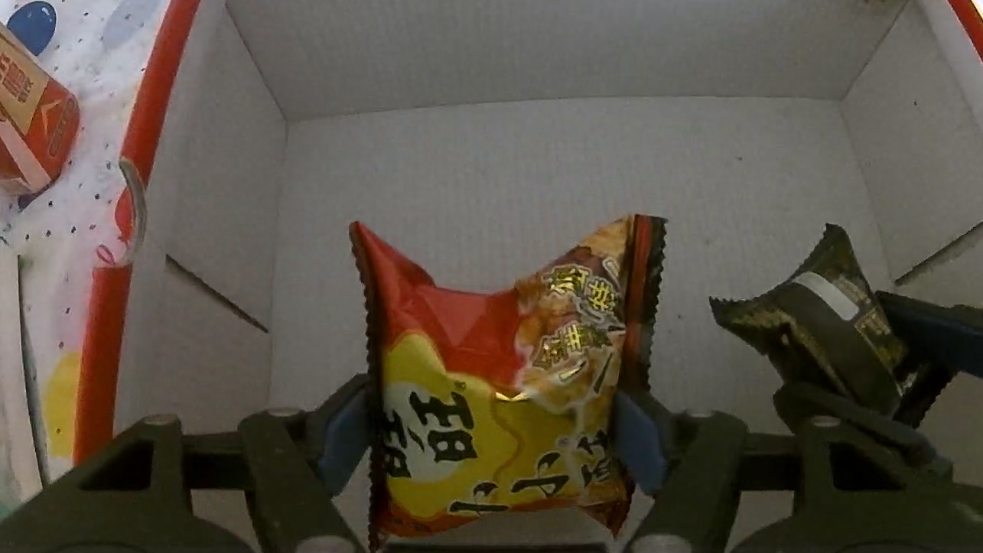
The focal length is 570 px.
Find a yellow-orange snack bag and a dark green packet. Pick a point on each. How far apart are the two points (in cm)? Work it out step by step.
Yellow-orange snack bag: at (497, 390), depth ~ 12.7 cm
Dark green packet: at (824, 332), depth ~ 13.6 cm
Gap in the image plane ~ 8.9 cm
Depth gap = 13.6 - 12.7 = 0.9 cm
Straight-line distance = sqrt(gap in the image plane**2 + depth gap**2) = sqrt(8.9**2 + 0.9**2) = 8.9 cm
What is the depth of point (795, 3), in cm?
18.7
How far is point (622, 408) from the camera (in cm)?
12.7
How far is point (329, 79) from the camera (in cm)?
21.9
